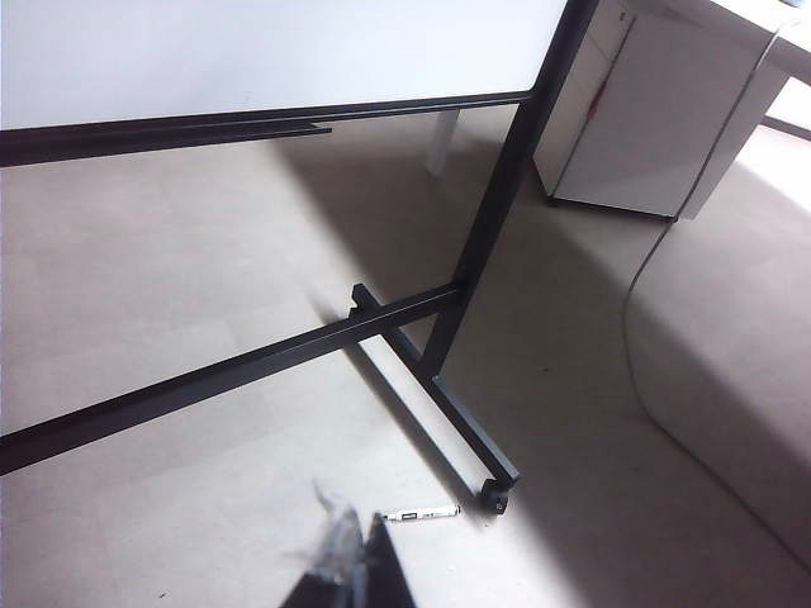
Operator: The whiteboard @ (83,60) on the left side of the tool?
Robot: yep
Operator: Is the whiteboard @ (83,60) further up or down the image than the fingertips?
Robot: up
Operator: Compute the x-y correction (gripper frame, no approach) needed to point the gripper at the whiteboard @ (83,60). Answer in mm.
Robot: 226 millimeters to the left and 34 millimeters up
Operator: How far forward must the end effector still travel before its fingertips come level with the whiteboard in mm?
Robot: 366 millimeters
